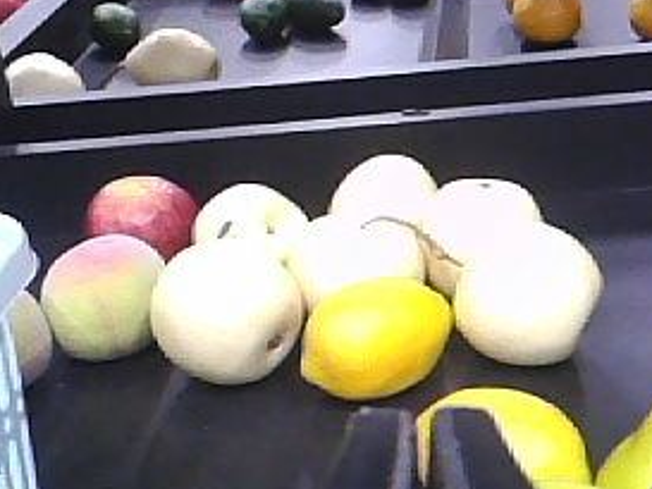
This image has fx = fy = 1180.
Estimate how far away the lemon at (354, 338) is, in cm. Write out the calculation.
True span ≈ 7.8 cm
Opposite edges: (304, 338), (445, 338)
Span in pixels = 445 − 304 = 141 px
Depth = focal length × true span ÷ span in pixels = 1180 × 7.8 ÷ 141 = 65.3 cm
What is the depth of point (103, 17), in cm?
135.1
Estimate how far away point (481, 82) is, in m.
0.98
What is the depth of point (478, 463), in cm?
10.3
